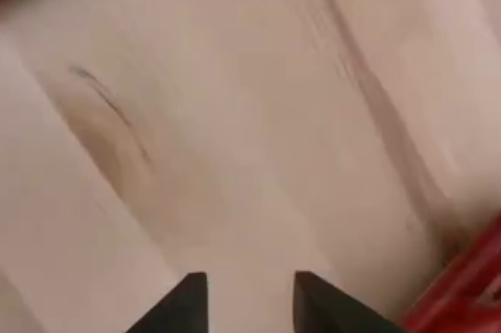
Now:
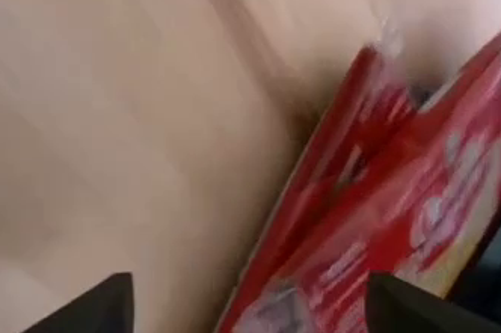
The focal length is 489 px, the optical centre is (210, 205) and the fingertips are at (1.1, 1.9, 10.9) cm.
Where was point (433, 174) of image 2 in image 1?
out of view
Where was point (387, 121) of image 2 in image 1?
out of view
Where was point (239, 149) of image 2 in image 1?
[383, 253]
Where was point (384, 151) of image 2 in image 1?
out of view
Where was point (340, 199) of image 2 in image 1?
[465, 316]
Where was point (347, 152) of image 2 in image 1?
[489, 279]
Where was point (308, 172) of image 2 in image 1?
[445, 286]
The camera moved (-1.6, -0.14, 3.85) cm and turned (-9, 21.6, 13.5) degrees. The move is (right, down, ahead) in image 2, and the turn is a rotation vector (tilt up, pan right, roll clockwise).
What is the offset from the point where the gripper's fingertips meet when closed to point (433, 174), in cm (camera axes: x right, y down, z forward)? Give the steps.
In image 1: out of view, so can't triangulate
Depth by eye ≈ 16.3 cm
Right of the camera = (x − centre x) × depth ÷ focal length = (433 − 210) × 16.3 ÷ 489 = 7.4 cm
Down from the camera = (y − centre y) × depth ÷ focal length = (174 − 205) × 16.3 ÷ 489 = -1.0 cm
Offset = (right, down, depth) − fingertips = (7.4, -1.0, 16.3) − (1.1, 1.9, 10.9) = (6.3, -2.9, 5.4) cm
Between the fingers? no
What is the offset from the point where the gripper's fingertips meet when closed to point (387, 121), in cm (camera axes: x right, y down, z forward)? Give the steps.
In image 1: out of view, so can't triangulate
Depth by eye ≈ 16.2 cm
Right of the camera = (x − centre x) × depth ÷ focal length = (387 − 210) × 16.2 ÷ 489 = 5.9 cm
Down from the camera = (y − centre y) × depth ÷ focal length = (121 − 205) × 16.2 ÷ 489 = -2.8 cm
Offset = (right, down, depth) − fingertips = (5.9, -2.8, 16.2) − (1.1, 1.9, 10.9) = (4.8, -4.7, 5.3) cm
Between the fingers? no
